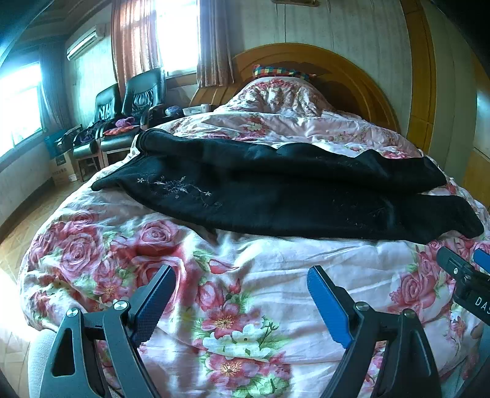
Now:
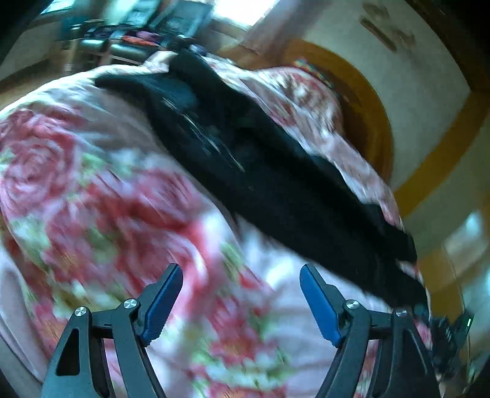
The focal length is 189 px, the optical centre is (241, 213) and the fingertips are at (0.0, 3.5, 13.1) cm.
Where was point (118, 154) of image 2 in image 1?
[124, 225]
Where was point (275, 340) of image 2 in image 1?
[255, 310]
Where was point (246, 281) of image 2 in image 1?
[217, 269]
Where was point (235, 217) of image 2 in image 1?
[213, 231]
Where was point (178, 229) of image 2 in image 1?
[168, 253]
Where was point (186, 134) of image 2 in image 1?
[158, 194]
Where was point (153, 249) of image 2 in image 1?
[155, 269]
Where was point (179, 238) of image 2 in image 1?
[170, 257]
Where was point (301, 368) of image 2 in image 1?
[294, 334]
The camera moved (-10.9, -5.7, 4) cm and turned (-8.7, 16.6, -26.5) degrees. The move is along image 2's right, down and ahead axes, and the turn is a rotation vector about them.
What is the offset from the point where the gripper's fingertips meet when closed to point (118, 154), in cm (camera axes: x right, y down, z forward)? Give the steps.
In image 1: (124, 225)
Lens distortion: too large to triangulate
Depth ≈ 14.8 cm
Right of the camera ≈ -11.9 cm
Down from the camera ≈ -5.8 cm
From the fingertips = (right, down, depth) − fingertips = (-11.9, -5.8, 14.8) − (0.0, 3.5, 13.1) = (-11.9, -9.3, 1.7) cm
Between the fingers? no
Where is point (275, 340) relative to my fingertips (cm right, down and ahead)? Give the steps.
In image 1: (255, 310)
Lens distortion: too large to triangulate
Depth ≈ 14.6 cm
Right of the camera ≈ 3.2 cm
Down from the camera ≈ 11.9 cm
From the fingertips = (right, down, depth) − fingertips = (3.2, 11.9, 14.6) − (0.0, 3.5, 13.1) = (3.2, 8.4, 1.5) cm
Between the fingers? no
